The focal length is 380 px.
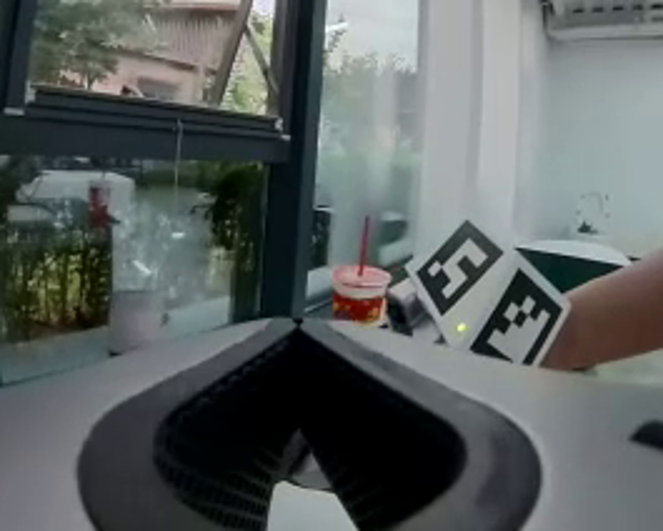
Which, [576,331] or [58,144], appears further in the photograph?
[58,144]

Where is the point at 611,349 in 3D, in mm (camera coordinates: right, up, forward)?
(197, -71, 250)

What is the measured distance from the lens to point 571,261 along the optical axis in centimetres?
171.9

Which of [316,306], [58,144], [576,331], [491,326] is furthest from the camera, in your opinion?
[316,306]

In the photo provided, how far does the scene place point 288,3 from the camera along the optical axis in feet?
2.794

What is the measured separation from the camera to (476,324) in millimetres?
201

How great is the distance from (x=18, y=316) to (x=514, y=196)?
269.0 cm

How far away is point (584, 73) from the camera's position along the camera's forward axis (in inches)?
136.43

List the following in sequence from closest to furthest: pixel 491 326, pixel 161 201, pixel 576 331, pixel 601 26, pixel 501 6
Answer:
pixel 491 326 → pixel 576 331 → pixel 161 201 → pixel 501 6 → pixel 601 26

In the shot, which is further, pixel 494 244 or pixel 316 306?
pixel 316 306

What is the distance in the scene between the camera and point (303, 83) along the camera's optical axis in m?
0.928

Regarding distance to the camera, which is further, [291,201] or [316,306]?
[316,306]

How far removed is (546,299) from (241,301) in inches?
43.81

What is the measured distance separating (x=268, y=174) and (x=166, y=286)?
1.482ft

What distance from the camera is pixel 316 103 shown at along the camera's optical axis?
96.9 cm

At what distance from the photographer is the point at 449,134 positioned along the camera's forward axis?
1.536 m

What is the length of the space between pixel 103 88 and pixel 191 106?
18.8 cm

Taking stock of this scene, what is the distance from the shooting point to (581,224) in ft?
12.791

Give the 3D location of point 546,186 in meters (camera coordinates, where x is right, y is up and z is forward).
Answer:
(2.467, 0.772, 3.998)

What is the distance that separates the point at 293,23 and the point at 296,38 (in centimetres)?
4.5

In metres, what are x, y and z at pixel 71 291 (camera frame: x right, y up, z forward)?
(-0.634, -0.100, 0.838)

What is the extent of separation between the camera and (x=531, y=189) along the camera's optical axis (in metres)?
3.273

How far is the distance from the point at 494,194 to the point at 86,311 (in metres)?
2.415
